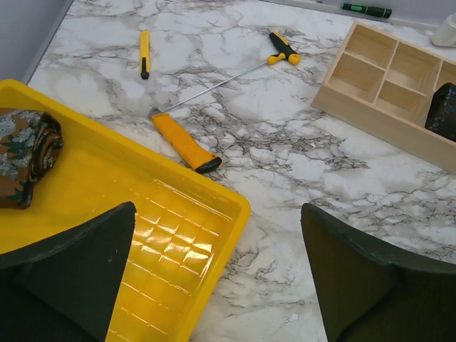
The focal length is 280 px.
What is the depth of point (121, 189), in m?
0.383
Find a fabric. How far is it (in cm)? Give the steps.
Location: (30, 135)
Edges: (31, 111), (31, 198)
Span in pixels = 198 - 111 = 87 px
Real span ≈ 11.3 cm
Depth = focal length * real span / span in pixels = 280 * 11.3 / 87 = 36.4 cm
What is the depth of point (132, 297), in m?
0.336
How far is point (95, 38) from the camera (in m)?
0.484
